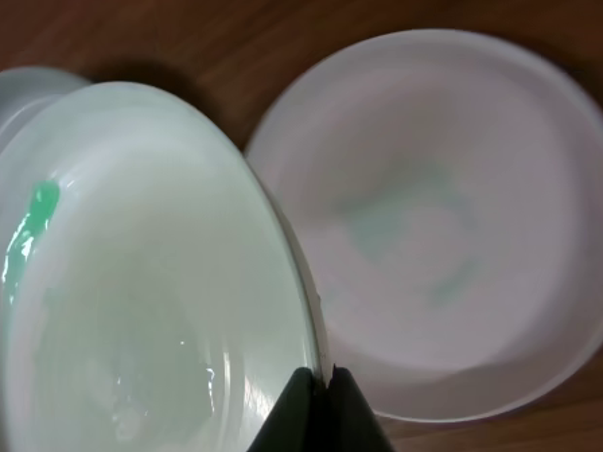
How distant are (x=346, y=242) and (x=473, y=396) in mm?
98

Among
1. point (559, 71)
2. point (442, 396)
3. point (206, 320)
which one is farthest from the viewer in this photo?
point (442, 396)

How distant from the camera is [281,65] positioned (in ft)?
0.792

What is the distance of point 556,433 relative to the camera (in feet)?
0.670

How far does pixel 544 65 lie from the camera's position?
0.606ft

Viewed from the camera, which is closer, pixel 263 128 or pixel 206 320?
pixel 206 320

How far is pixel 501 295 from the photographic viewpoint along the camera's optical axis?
0.205 m

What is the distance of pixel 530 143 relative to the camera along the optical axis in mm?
194

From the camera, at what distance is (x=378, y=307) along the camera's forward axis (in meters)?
0.229

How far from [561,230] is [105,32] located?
289 millimetres

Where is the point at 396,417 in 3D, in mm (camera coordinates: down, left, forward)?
(96, -48, 216)

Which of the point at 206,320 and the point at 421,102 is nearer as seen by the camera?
the point at 206,320

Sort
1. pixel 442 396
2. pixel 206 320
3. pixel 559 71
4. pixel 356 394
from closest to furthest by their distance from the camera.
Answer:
1. pixel 356 394
2. pixel 206 320
3. pixel 559 71
4. pixel 442 396

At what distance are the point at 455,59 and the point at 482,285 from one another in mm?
110

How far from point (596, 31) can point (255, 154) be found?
0.173 meters

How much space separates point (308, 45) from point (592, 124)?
0.143m

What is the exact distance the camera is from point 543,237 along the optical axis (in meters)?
0.196

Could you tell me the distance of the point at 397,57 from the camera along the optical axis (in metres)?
0.217

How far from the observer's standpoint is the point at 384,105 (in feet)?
0.728

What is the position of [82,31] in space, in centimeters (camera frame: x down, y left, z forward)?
(-12.8, 14.3, 29.1)

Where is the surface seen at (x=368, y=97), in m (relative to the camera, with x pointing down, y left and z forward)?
(-0.067, -0.035, 0.225)

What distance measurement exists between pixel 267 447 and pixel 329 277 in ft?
0.590
